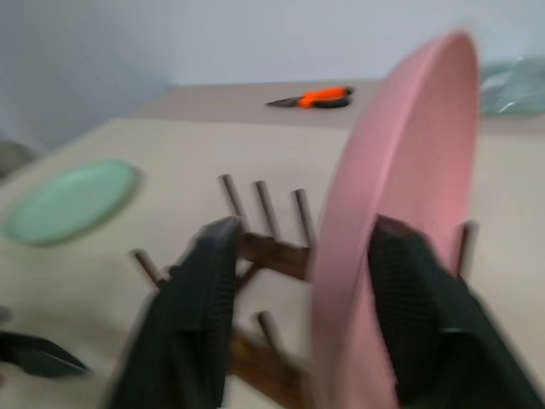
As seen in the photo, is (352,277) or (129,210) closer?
(352,277)

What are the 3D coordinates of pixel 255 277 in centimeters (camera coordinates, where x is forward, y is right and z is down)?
(30.9, -1.1, 6.7)

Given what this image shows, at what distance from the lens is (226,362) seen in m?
0.07

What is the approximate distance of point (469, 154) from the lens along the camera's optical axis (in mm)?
206

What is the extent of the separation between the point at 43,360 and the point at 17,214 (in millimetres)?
417

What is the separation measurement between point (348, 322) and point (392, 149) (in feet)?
0.15

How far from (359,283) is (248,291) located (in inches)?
8.95

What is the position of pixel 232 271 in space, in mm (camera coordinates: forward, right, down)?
(82, -9, 16)

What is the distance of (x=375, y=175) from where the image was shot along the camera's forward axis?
0.09 metres

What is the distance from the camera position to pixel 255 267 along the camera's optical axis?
30.2cm

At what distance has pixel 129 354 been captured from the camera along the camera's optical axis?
0.06m

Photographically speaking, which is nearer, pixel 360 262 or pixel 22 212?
pixel 360 262

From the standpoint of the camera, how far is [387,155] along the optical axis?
8.4cm

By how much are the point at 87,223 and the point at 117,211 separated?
0.04m

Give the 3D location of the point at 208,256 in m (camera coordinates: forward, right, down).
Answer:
(0.076, -0.013, 0.012)

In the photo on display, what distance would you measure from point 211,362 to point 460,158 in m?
0.20

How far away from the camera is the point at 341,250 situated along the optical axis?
8.7 centimetres

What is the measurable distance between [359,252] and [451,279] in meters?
0.02

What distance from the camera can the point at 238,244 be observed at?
8.8 centimetres

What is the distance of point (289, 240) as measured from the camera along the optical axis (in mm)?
334
